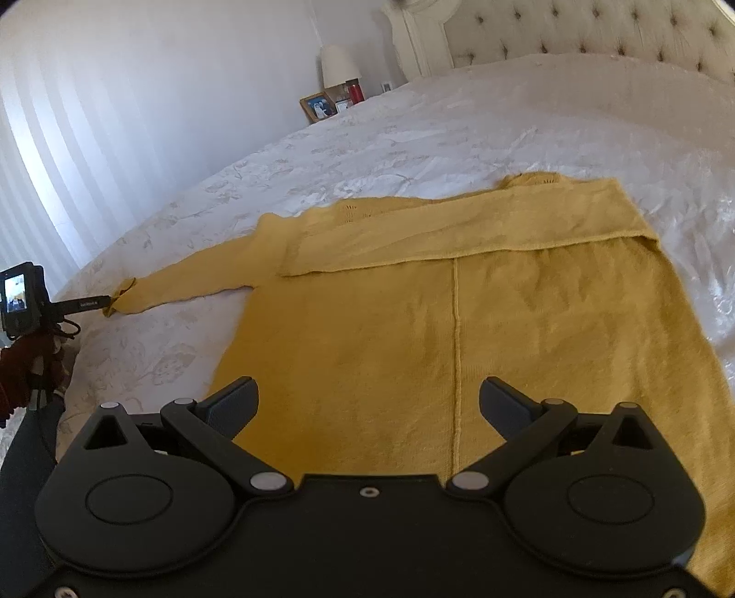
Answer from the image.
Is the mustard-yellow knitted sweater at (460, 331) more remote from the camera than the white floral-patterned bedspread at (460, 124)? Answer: No
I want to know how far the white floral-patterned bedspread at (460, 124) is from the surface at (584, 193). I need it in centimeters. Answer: 39.3 centimeters
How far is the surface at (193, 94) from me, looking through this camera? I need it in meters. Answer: 1.052 meters
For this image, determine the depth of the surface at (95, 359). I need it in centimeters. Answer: 34.5 centimeters
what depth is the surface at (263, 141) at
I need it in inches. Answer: 54.3 inches
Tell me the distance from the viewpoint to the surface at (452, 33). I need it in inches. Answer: 39.0 inches
